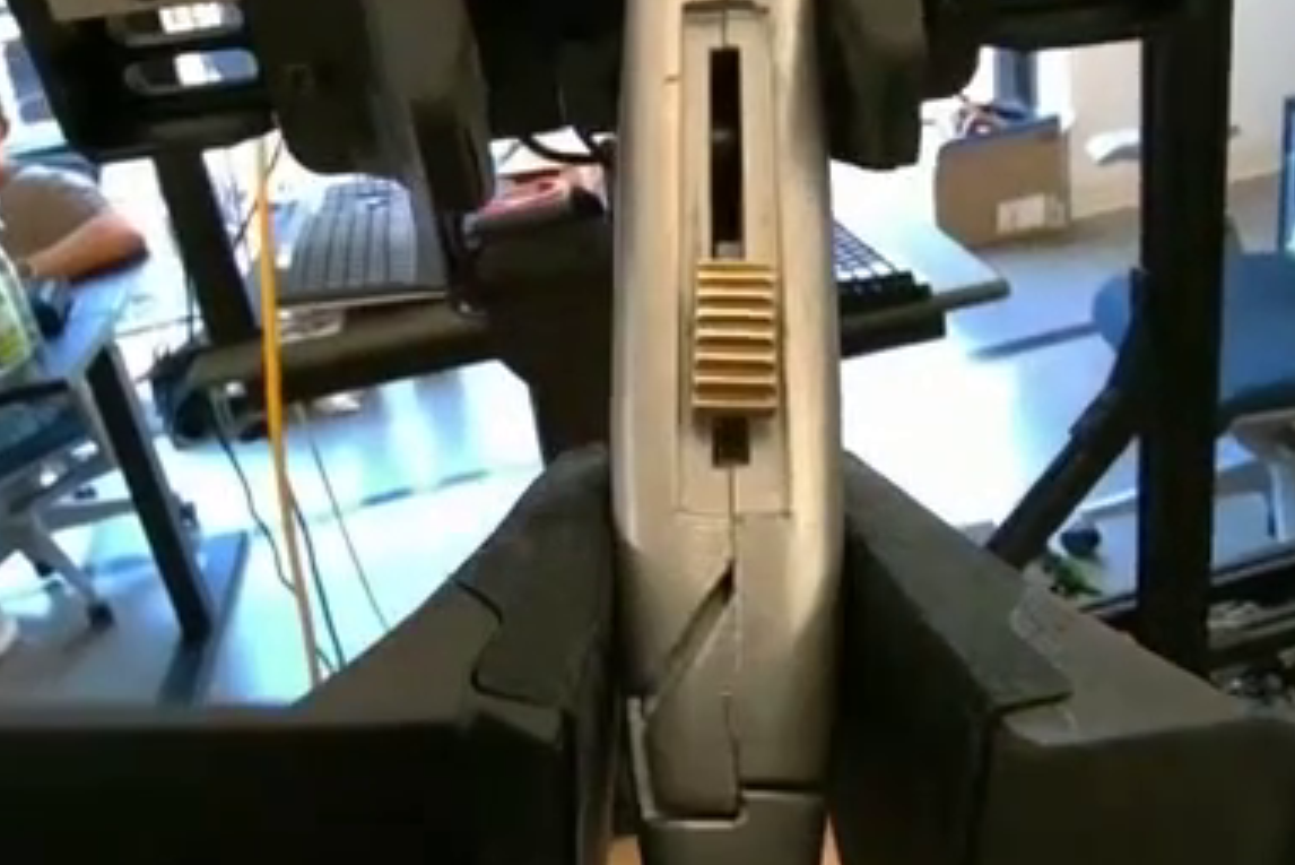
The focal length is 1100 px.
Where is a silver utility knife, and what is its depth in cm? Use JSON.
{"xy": [727, 425], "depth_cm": 8.6}
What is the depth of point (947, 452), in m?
2.342
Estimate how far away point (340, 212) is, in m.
1.290
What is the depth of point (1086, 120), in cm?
309.8
